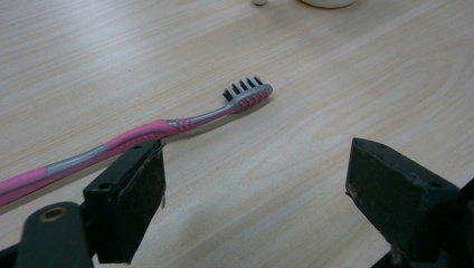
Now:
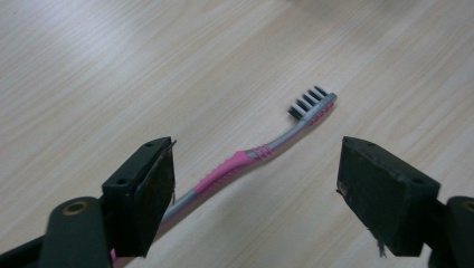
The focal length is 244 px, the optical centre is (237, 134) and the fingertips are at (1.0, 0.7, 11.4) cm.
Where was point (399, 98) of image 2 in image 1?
[334, 103]
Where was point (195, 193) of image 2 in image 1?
[105, 148]
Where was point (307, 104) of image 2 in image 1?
[241, 88]
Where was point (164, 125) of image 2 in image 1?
[106, 88]
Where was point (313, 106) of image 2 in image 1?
[245, 91]
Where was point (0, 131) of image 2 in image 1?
out of view
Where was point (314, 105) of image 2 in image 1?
[246, 90]
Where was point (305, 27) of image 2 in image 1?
[265, 31]
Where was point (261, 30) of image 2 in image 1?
[224, 27]
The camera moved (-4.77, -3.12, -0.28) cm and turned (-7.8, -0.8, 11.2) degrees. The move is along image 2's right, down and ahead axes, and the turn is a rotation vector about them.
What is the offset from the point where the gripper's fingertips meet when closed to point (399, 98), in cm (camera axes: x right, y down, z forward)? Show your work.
Same point in image 1: (334, 103)
Lens distortion: small
With the camera's turn undone = (334, 103) rotated by (7.8, 0.8, -11.2) degrees = (330, 49)
Parallax in x = 330 − 399 = -69 px
Pixels from centre = 330 − 237 = 93 px
Depth = (focal length × move right − pixels from centre × move ahead) ÷ parallax = (244 × (-4.77) − 93 × (-0.28)) ÷ (-69) = (-1163.88 − (-26.04)) ÷ (-69) = -1137.84 ÷ (-69) = 16.5 cm
Right of the camera ≈ 11.2 cm
Down from the camera ≈ -2.4 cm
Offset = (right, down, depth) − fingertips = (11.2, -2.4, 16.5) − (1.0, 0.7, 11.4) = (10.2, -3.1, 5.1) cm
Between the fingers? no
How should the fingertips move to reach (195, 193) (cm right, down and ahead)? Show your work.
Same point in image 1: (105, 148)
Lens distortion: small
With the camera's turn undone = (105, 148) rotated by (7.8, 0.8, -11.2) degrees = (112, 140)
Parallax in x = 112 − 195 = -83 px
Pixels from centre = 112 − 237 = -125 px
Depth = (focal length × move right − pixels from centre × move ahead) ÷ parallax = (244 × (-4.77) − (-125) × (-0.28)) ÷ (-83) = (-1163.88 − 35) ÷ (-83) = -1198.88 ÷ (-83) = 14.4 cm
Right of the camera = (x − centre x) × depth ÷ focal length = (195 − 237) × 14.4 ÷ 244 = -2.5 cm
Down from the camera = (y − centre y) × depth ÷ focal length = (193 − 134) × 14.4 ÷ 244 = 3.5 cm
Offset = (right, down, depth) − fingertips = (-2.5, 3.5, 14.4) − (1.0, 0.7, 11.4) = (-3.5, 2.8, 3.0) cm
Between the fingers? no
